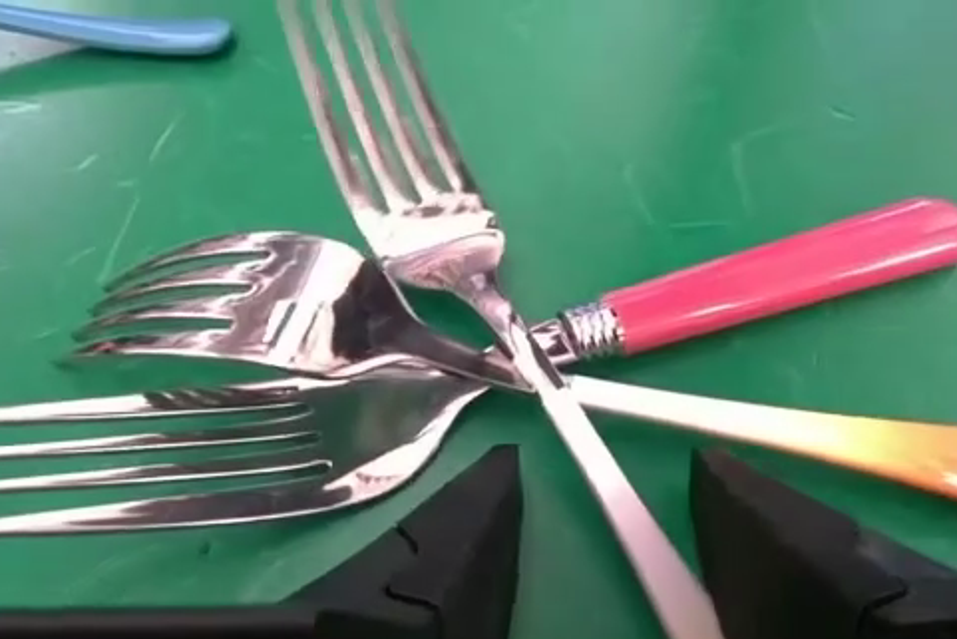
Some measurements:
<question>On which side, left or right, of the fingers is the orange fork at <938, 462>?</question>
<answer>Right.</answer>
